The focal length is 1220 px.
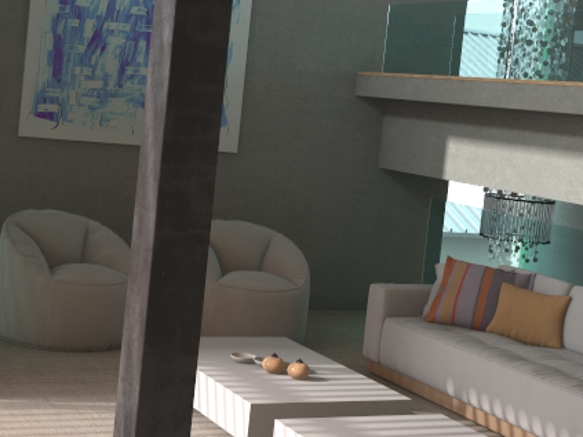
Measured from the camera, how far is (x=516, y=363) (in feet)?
21.5

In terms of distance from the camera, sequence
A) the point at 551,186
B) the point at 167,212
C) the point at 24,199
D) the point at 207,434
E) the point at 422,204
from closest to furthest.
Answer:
the point at 167,212 < the point at 207,434 < the point at 551,186 < the point at 24,199 < the point at 422,204

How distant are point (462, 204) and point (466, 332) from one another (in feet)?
8.76

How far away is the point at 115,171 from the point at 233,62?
49.2 inches

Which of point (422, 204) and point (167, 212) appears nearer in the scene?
point (167, 212)

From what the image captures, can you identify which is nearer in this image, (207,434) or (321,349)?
(207,434)

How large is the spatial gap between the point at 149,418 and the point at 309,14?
7462 millimetres

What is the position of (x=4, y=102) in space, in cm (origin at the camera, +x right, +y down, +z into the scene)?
(-204, -83, 864)

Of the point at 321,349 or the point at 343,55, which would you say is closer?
the point at 321,349

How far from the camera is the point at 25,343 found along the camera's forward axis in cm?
757

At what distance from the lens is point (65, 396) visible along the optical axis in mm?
6515

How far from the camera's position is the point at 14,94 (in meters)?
8.66

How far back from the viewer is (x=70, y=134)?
8850 mm

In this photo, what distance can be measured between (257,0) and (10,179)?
7.71 feet

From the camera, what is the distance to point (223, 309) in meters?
7.98

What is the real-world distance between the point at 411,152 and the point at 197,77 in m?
7.34

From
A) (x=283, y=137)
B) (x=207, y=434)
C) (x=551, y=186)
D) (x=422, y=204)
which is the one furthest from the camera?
(x=422, y=204)

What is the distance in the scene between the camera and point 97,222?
8.32m

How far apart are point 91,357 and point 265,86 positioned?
2972 mm

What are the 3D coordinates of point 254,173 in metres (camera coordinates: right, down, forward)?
(-0.29, -0.36, 9.59)

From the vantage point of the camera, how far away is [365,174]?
10053mm

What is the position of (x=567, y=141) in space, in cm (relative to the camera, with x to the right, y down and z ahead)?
(181, -51, 798)

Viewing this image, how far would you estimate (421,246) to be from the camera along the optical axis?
34.1 ft
